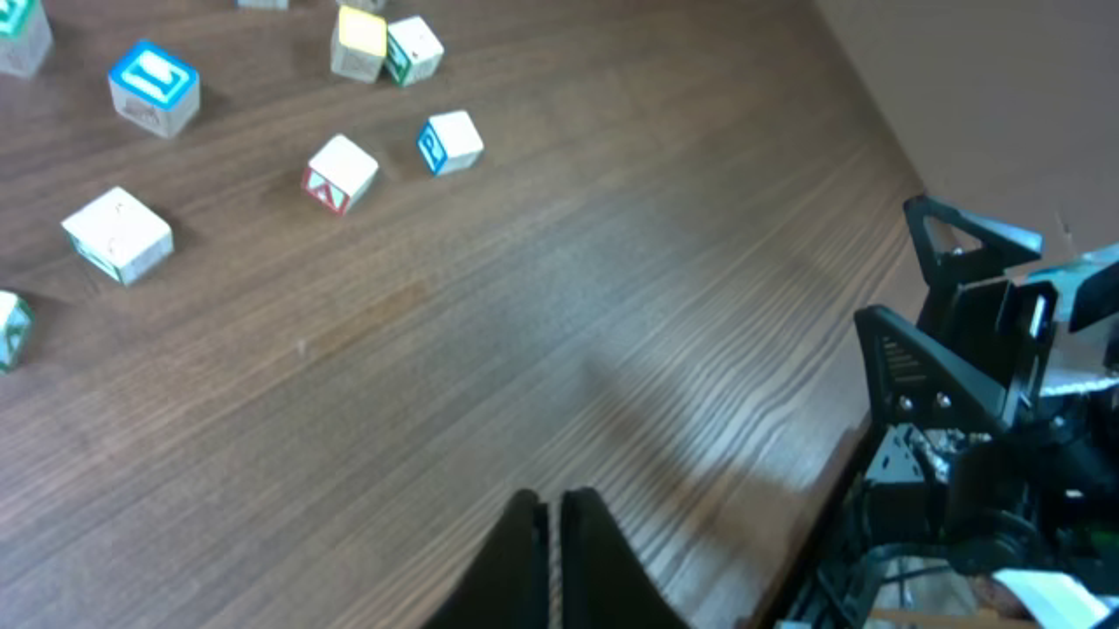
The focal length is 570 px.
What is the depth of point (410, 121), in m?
0.40
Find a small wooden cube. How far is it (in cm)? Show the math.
Position in the image: (152, 81)
Edges: (135, 121), (175, 58)
Size in the image = √((175 − 135)² + (121 − 58)²) = 75 px
True size ≈ 4.0 cm
Distance = focal length × true size / size in the image = 570 × 4.0 / 75 = 30.4 cm
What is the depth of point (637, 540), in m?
0.40
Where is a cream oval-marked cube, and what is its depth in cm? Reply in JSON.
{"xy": [118, 233], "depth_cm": 26.5}
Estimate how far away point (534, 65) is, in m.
0.48
